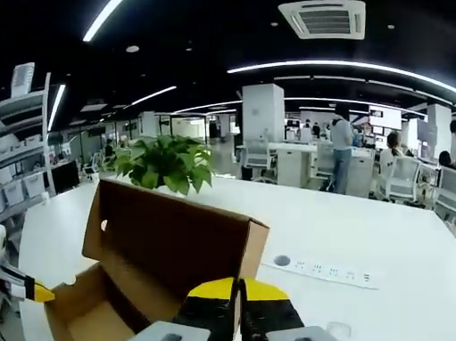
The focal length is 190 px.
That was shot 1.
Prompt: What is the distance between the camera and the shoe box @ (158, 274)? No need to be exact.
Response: 21 cm

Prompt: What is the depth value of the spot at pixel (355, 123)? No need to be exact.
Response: 474 cm

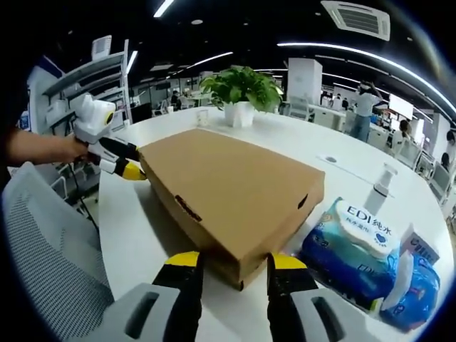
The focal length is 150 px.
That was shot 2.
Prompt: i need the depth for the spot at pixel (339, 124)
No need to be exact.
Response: 240 cm

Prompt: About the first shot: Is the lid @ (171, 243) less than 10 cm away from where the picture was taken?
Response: no

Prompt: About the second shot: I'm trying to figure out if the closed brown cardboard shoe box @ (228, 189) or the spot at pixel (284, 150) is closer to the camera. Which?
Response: the closed brown cardboard shoe box @ (228, 189)

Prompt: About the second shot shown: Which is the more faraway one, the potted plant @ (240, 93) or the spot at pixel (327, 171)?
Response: the potted plant @ (240, 93)

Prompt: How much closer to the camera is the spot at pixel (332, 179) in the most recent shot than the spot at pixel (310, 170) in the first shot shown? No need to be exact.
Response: 282 cm

